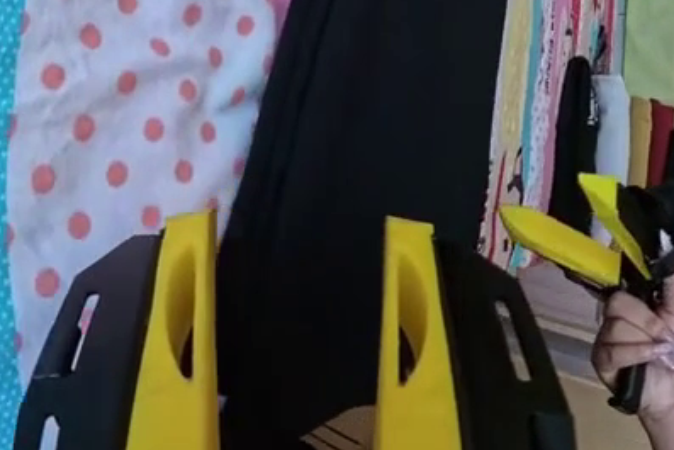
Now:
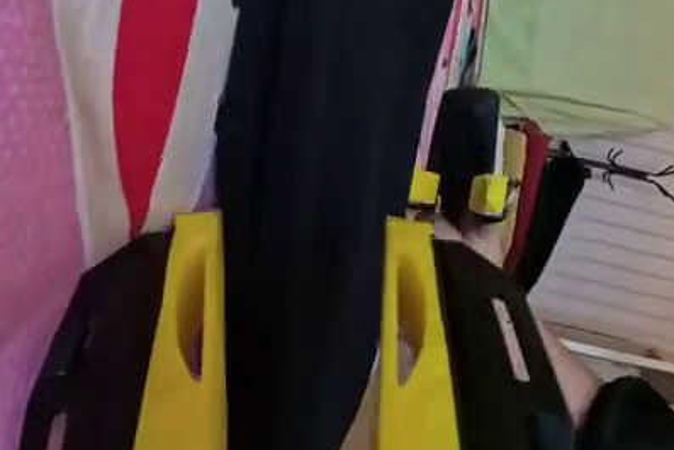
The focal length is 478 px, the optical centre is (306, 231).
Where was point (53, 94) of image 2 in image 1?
out of view
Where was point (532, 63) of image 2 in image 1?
[673, 79]
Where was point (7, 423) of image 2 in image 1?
out of view
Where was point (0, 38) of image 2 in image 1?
out of view
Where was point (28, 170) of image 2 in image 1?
out of view
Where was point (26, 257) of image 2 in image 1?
out of view
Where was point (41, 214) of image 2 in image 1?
out of view
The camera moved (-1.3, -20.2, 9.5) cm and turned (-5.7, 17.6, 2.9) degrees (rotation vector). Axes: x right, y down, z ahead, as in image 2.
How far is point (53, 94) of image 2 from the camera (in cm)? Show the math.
Match in image 1: out of view, so can't triangulate
Depth by eye ~ 9.2 cm
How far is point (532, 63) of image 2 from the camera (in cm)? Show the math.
Match in image 1: (673, 79)
Lens distortion: too large to triangulate
Depth by eye ~ 225.8 cm
